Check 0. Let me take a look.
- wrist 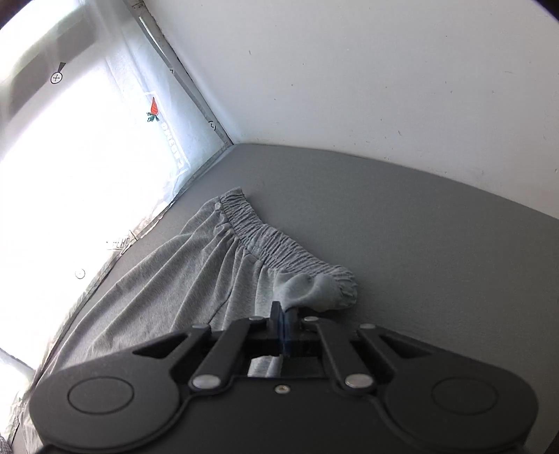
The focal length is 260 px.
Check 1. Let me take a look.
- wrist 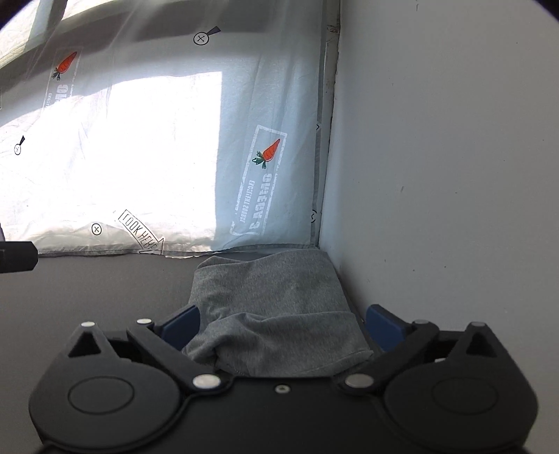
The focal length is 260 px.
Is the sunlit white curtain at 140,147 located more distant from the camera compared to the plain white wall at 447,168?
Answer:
Yes.
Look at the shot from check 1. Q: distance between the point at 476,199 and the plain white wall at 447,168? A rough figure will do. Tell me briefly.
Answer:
roughly 5 centimeters
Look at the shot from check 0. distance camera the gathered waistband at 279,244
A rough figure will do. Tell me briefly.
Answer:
About 31 centimeters from the camera.
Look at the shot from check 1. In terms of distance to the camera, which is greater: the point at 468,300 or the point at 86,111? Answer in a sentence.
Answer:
The point at 86,111 is farther.
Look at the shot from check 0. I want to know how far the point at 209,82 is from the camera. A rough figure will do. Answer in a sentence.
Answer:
The camera is 49 centimeters from the point at 209,82.
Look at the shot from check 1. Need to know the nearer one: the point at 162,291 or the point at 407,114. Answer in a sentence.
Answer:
I'd say the point at 407,114.
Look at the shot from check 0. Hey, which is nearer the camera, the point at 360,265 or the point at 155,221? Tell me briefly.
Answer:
The point at 360,265, I think.
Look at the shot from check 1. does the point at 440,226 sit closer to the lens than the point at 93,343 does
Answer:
No.
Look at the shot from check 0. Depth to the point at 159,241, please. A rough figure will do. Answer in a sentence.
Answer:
I'd estimate 50 centimeters.
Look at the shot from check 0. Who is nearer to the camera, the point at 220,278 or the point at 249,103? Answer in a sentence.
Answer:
That would be the point at 220,278.
